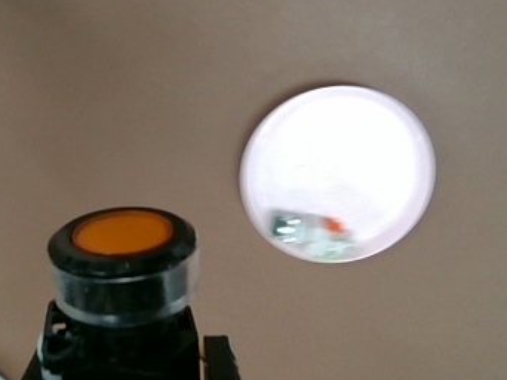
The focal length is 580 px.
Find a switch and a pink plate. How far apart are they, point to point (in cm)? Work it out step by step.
Switch: at (122, 309), depth ≈ 12.2 cm
Pink plate: at (337, 174), depth ≈ 58.3 cm
Difference in the image plane ≈ 17.8 cm
Depth difference = 58.3 − 12.2 = 46.1 cm
Straight-line distance = √(difference in the image plane² + depth difference²) = √(17.8² + 46.1²) = 49.4 cm
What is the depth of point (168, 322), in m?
0.129
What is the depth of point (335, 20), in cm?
54.6
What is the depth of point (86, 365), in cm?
12.7
